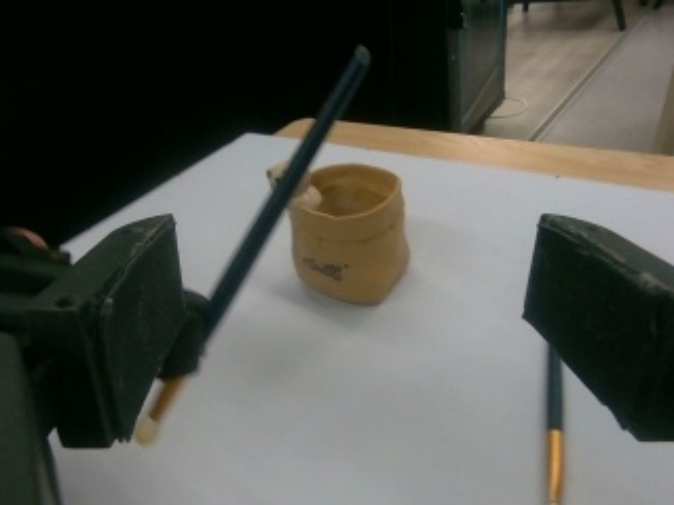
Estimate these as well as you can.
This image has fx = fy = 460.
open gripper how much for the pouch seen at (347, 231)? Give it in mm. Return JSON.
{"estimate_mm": 76}

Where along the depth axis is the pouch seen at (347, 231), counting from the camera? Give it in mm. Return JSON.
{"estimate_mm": 285}

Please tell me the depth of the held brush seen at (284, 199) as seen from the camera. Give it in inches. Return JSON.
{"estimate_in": 5.8}

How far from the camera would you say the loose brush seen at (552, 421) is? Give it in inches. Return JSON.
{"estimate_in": 8.9}

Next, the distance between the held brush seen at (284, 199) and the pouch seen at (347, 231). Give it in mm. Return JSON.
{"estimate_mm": 141}

